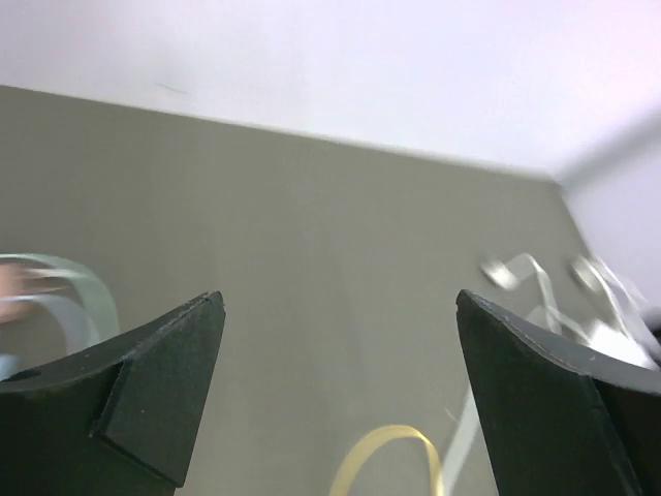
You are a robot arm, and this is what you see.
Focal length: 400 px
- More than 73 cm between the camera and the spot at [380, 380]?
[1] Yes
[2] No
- 2
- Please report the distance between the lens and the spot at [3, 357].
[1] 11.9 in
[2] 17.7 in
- 1
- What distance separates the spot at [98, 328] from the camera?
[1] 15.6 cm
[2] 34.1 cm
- 2
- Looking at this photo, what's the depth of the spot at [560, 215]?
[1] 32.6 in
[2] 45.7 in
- 1
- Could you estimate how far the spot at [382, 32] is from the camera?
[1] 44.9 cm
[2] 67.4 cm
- 1
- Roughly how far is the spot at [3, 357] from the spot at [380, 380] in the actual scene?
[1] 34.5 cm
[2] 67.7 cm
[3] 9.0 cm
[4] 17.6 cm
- 1
